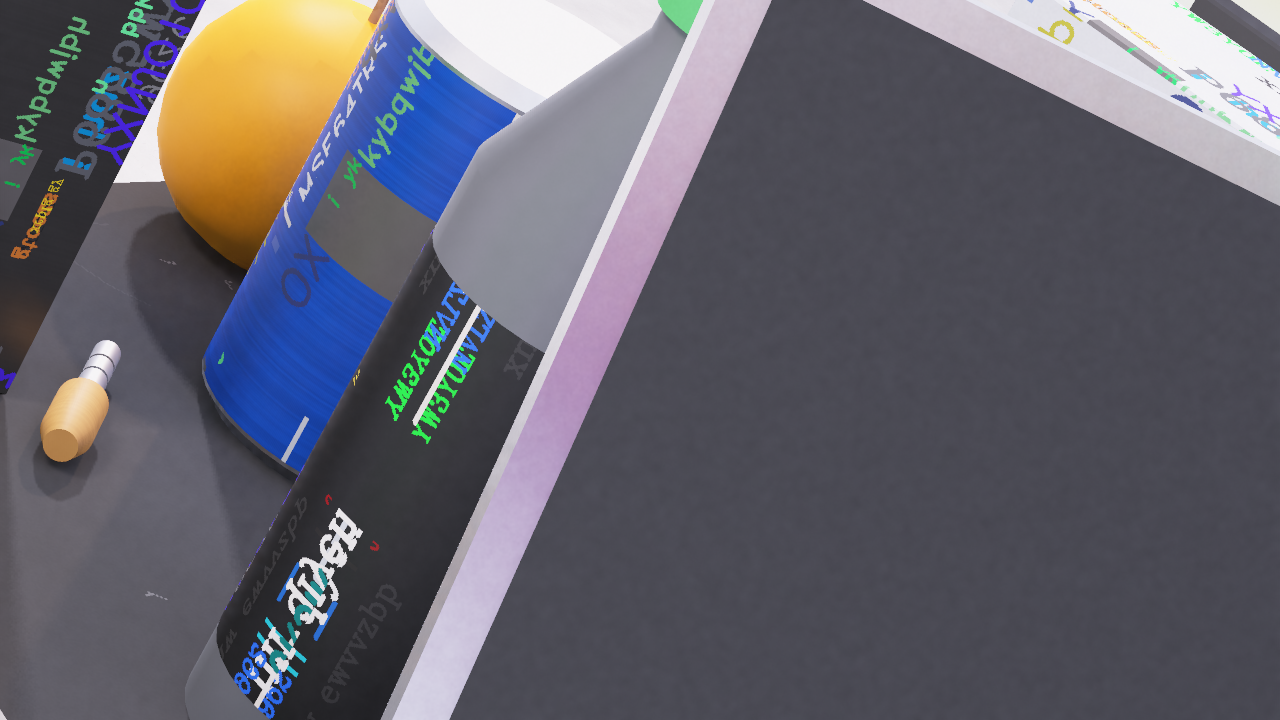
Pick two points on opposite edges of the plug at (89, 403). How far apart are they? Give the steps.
True size ≈ 1.1 cm
Edges: (59, 388), (106, 412)
Apparent size = sqrt((106 - 59)^2 + (412 - 388)^2) = 53 px
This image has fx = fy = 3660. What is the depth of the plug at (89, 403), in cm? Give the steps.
Distance from the camera = focal length * true size / apparent size = 3660 * 1.1 / 53 = 76.0 cm
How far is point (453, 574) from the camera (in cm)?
62.0
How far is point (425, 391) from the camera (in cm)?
68.5
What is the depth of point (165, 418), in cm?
83.2
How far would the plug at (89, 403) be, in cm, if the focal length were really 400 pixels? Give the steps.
Distance from the camera = focal length * true size / apparent size = 400 * 1.1 / 53 = 8.3 cm
